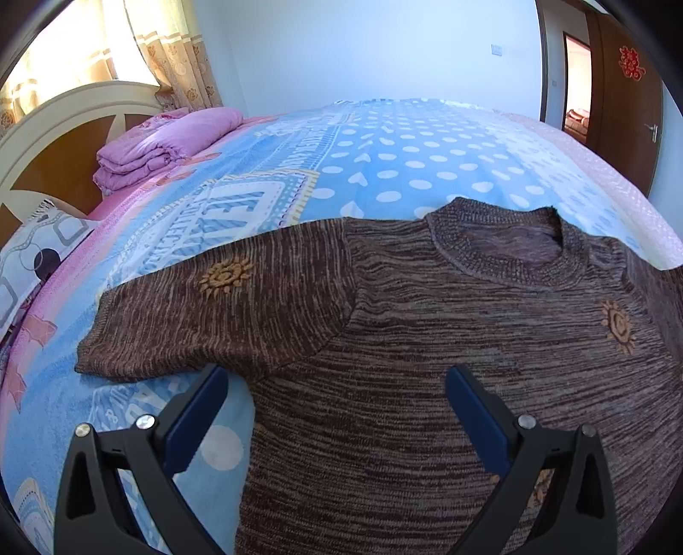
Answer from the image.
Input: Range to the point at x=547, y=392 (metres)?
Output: 0.12 m
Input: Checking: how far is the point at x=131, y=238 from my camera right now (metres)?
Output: 0.35 m
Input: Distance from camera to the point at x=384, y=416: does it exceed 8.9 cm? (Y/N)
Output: Y
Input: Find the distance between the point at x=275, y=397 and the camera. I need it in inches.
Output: 6 in
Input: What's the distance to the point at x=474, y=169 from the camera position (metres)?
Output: 0.33 m
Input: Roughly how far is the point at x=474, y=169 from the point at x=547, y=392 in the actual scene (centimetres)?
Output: 34 cm
